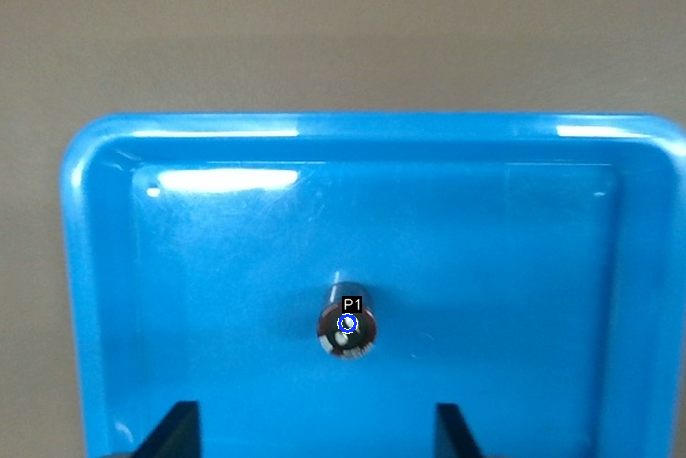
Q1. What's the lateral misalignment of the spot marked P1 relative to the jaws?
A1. 11 mm right or so.

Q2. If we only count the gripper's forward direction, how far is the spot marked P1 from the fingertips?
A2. 67 mm.

